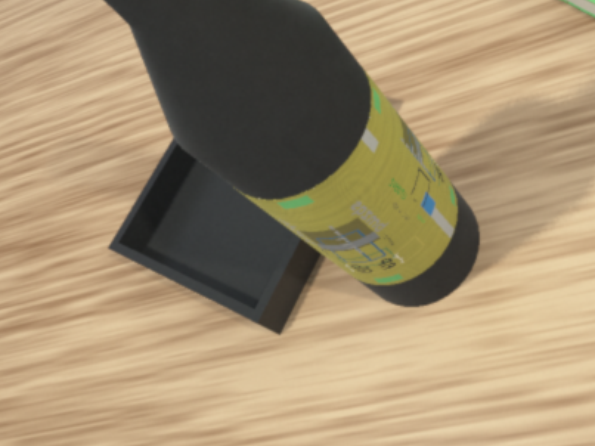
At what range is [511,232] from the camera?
1.335 feet

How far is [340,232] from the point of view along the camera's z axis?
1.084 ft

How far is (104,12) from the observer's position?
69.6 centimetres

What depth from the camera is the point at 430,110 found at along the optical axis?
18.37 inches

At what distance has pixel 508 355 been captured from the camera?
38.3cm

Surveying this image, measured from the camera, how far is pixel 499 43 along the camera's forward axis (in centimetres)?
45.9
